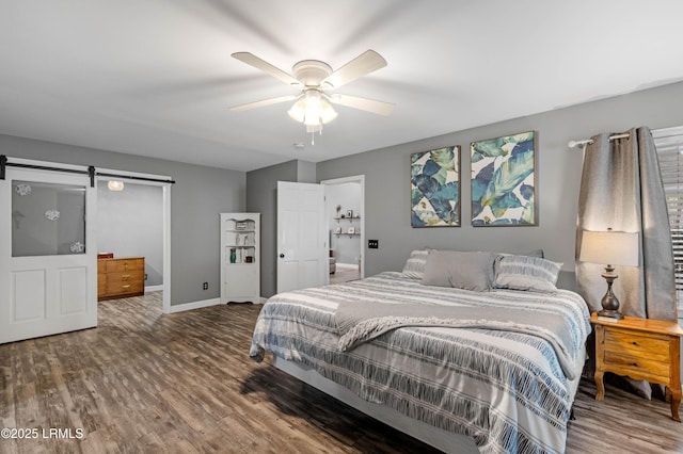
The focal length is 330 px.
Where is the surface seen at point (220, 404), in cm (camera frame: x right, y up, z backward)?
(-89, -131, -241)

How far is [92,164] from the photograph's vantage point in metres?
4.46

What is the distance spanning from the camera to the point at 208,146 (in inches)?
175

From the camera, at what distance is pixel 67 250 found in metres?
4.21

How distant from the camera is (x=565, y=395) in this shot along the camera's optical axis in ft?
4.86

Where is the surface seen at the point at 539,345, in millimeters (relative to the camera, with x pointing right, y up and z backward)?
(971, -583, -1606)

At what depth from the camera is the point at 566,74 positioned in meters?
2.42

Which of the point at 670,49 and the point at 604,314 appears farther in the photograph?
the point at 604,314

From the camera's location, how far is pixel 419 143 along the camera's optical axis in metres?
4.14

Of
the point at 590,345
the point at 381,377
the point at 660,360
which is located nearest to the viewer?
the point at 381,377

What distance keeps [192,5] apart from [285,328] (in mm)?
2126

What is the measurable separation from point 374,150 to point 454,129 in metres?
1.21

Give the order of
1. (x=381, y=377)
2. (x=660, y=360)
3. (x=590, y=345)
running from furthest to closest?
(x=590, y=345) → (x=660, y=360) → (x=381, y=377)

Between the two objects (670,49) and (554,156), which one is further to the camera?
(554,156)

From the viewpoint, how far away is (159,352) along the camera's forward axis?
346 centimetres

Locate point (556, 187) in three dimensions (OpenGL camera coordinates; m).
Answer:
(2.05, 0.38, -3.12)

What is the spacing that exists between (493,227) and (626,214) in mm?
1103

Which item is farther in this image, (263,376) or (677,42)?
(263,376)

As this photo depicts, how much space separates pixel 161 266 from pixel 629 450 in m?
7.68

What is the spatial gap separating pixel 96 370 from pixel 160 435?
1.46 meters

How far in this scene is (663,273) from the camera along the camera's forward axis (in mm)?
2545

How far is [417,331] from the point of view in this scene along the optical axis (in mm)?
1830

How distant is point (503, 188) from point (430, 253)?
1024 millimetres
